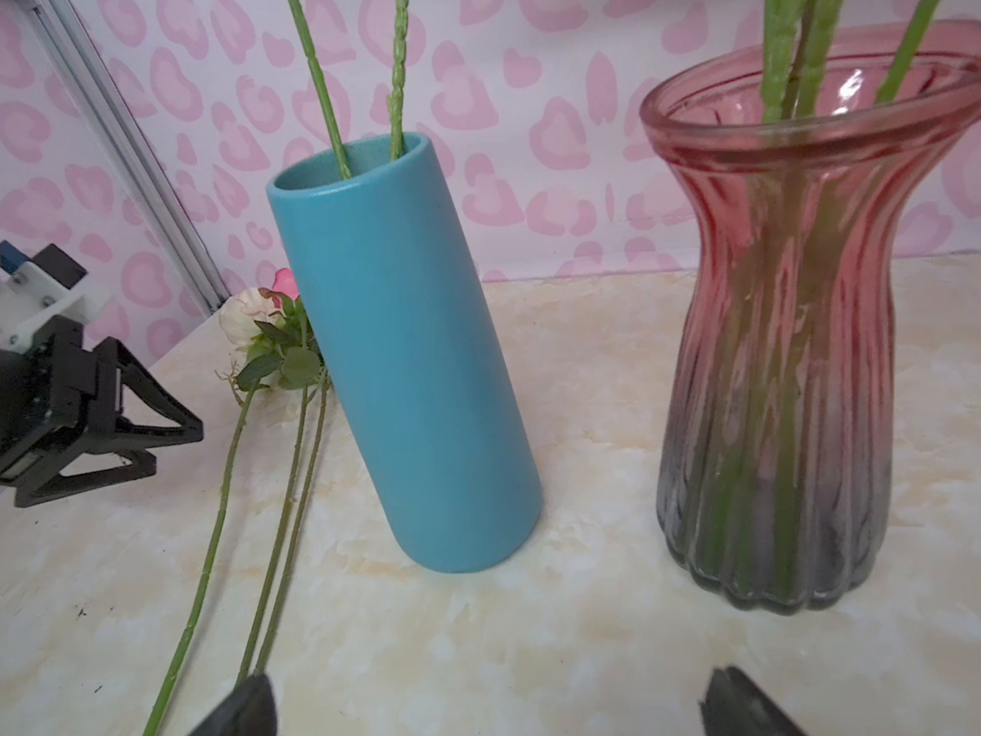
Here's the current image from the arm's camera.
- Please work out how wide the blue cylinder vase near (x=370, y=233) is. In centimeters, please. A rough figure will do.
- 8 cm
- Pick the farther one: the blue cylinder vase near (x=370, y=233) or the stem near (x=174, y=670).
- the stem
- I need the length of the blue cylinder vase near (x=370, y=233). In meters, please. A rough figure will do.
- 0.21 m
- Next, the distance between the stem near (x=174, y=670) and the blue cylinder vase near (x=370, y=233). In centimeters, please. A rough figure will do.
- 27 cm
